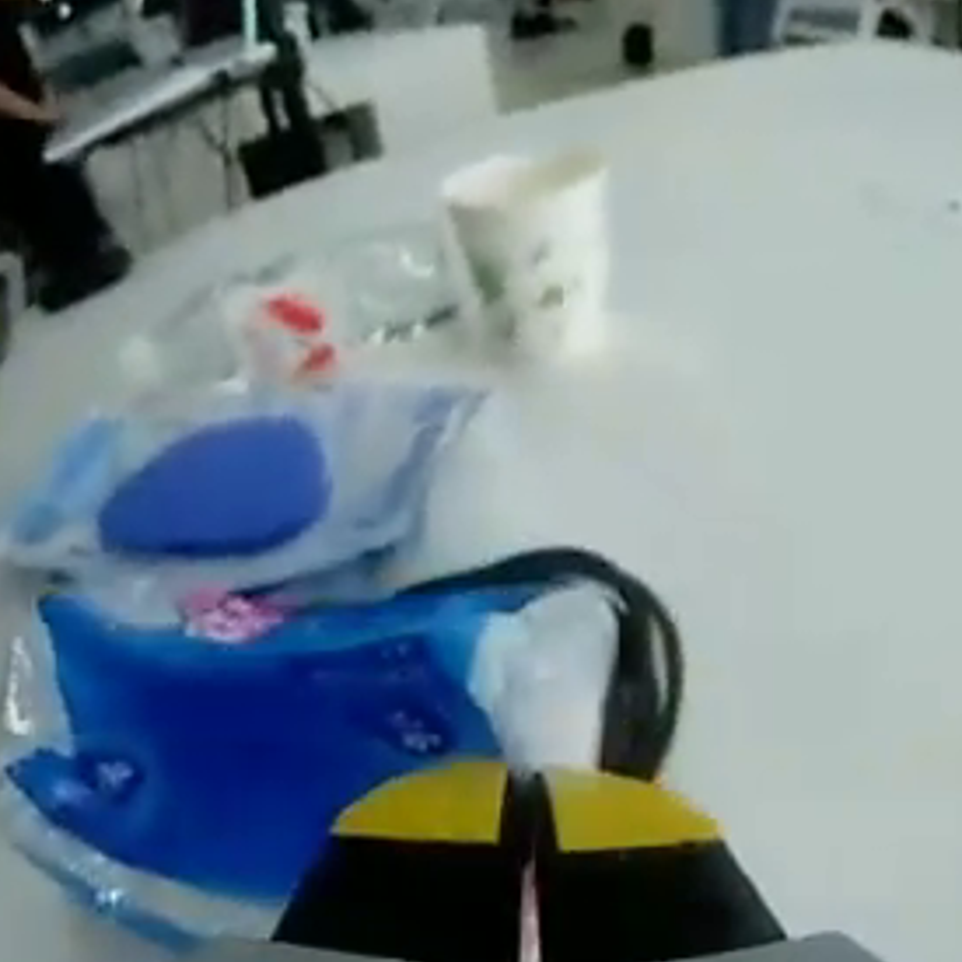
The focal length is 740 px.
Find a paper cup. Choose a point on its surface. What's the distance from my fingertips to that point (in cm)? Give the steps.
Where the fingertips would meet: at (583, 743), depth ≈ 12.8 cm
Paper cup: at (526, 218), depth ≈ 27.9 cm
Forward = object depth - fingertip depth = 27.9 - 12.8 = 15.1 cm
Right of the fingertips ≈ -1.0 cm
Down from the fingertips ≈ -14.1 cm
Total distance = sqrt(forward^2 + right^2 + down^2) = sqrt(15.1^2 + (-1.0)^2 + (-14.1)^2) = 20.7 cm
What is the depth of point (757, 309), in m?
0.330
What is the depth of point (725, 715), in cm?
17.4
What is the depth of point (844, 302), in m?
0.322
